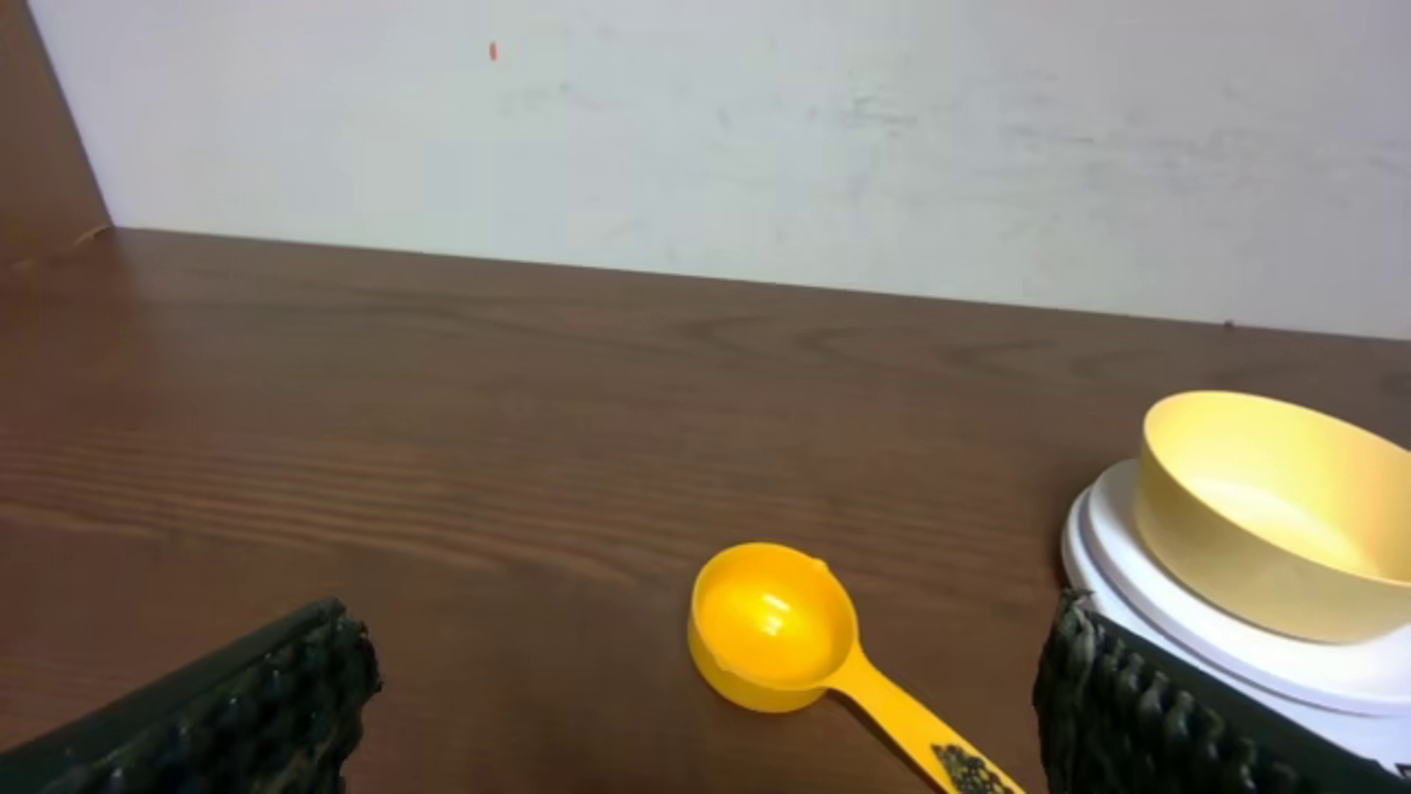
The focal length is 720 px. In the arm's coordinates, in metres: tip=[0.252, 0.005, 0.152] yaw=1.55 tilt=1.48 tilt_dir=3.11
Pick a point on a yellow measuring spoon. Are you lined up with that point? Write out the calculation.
Yellow measuring spoon: at (777, 649)
Spot straight below the gripper: below the image
Error right in the image ≈ 0.037 m
Error up in the image ≈ 0.129 m
Image right, in the arm's axes = (cos(yaw), sin(yaw)) = (cos(1.55), sin(1.55)) = (0.021, 1.000)
Image up, in the arm's axes = (-sin(yaw), cos(yaw)) = (-1.000, 0.021)
Move = error right · image right + error up · image up = 0.037 · (0.021, 1.000) + 0.129 · (-1.000, 0.021) = (-0.128, 0.040) m
New position = tip + move = (0.252, 0.005) + (-0.128, 0.040) = (0.124, 0.045) m
Length of the move = √((-0.128)² + 0.040²) = 0.134 m
Lined up (within 0.02 m)? 0.134 ≥ 0.02, so no
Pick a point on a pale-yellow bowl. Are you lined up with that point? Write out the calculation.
Pale-yellow bowl: at (1271, 484)
Spot straight below the gripper: below the image
Error right in the image ≈ 0.262 m
Error up in the image ≈ 0.191 m
Image right, in the arm's axes = (cos(yaw), sin(yaw)) = (cos(1.55), sin(1.55)) = (0.021, 1.000)
Image up, in the arm's axes = (-sin(yaw), cos(yaw)) = (-1.000, 0.021)
Move = error right · image right + error up · image up = 0.262 · (0.021, 1.000) + 0.191 · (-1.000, 0.021) = (-0.185, 0.266) m
New position = tip + move = (0.252, 0.005) + (-0.185, 0.266) = (0.067, 0.271) m
Length of the move = √((-0.185)² + 0.266²) = 0.324 m
Lined up (within 0.02 m)? 0.324 ≥ 0.02, so no
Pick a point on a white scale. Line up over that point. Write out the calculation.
White scale: at (1334, 687)
Spot straight below the gripper: below the image
Error right in the image ≈ 0.237 m
Error up in the image ≈ 0.103 m
Image right, in the arm's axes = (cos(yaw), sin(yaw)) = (cos(1.55), sin(1.55)) = (0.021, 1.000)
Image up, in the arm's axes = (-sin(yaw), cos(yaw)) = (-1.000, 0.021)
Move = error right · image right + error up · image up = 0.237 · (0.021, 1.000) + 0.103 · (-1.000, 0.021) = (-0.098, 0.239) m
New position = tip + move = (0.252, 0.005) + (-0.098, 0.239) = (0.154, 0.244) m
Length of the move = √((-0.098)² + 0.239²) = 0.258 m
Lined up before moving (within 0.02 m)? 0.258 ≥ 0.02, so no
